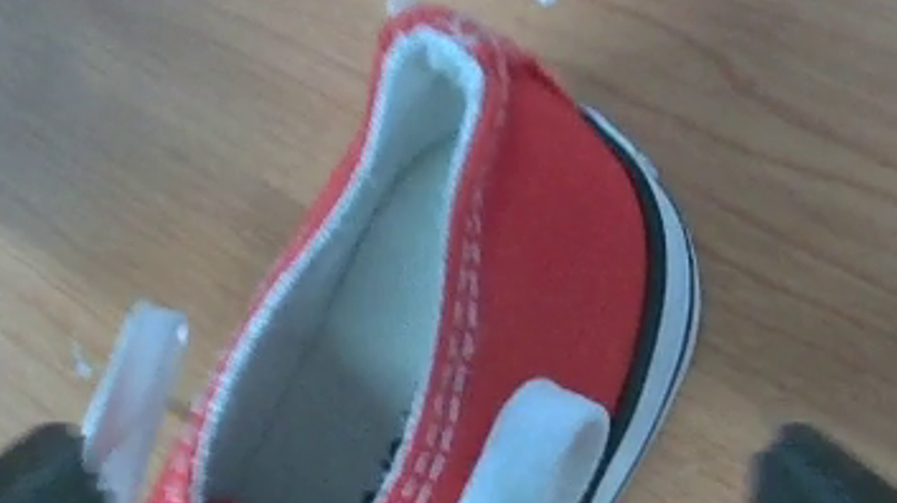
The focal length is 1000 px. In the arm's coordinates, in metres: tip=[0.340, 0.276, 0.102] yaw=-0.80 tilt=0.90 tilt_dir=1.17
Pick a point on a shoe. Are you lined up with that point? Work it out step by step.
Shoe: pixel (438, 400)
Going straight down, the gripper lands at: (546, 483)
Error right in the image ≈ -0.011 m
Error up in the image ≈ 0.010 m
Image right, in the arm's axes = (cos(yaw), sin(yaw)) = (cos(-0.80), sin(-0.80)) = (0.697, -0.717)
Image up, in the arm's axes = (-sin(yaw), cos(yaw)) = (0.717, 0.697)
Move = error right · image right + error up · image up = -0.011 · (0.697, -0.717) + 0.010 · (0.717, 0.697) = (0.000, 0.015) m
New position = tip + move = (0.340, 0.276) + (0.000, 0.015) = (0.340, 0.291) m
Distance to move = √(0.000² + 0.015²) = 0.015 m
Lined up (within 0.02 m)? 0.015 < 0.02, so yes
